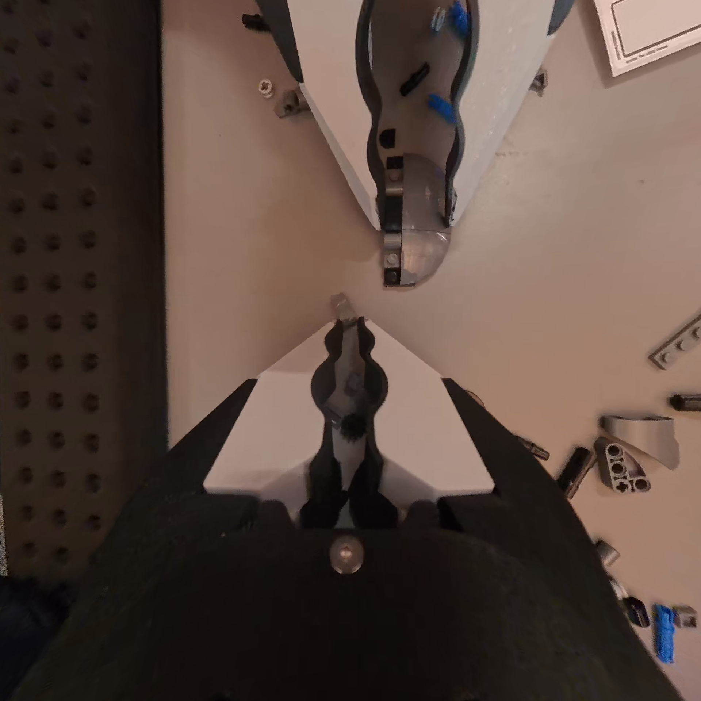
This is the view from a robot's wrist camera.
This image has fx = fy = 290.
Any idea how far point [498, 315] is from point [325, 306]? In m, please. No need to be exact. About 0.09 meters apart.
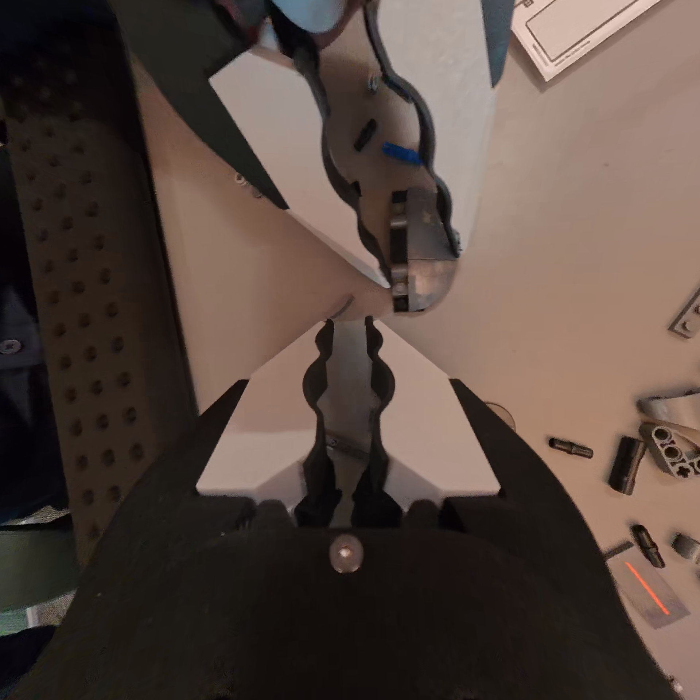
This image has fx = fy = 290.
Any idea how far point [359, 510] is from point [176, 374]? In m, please. No need to be exact. About 0.14 meters apart.
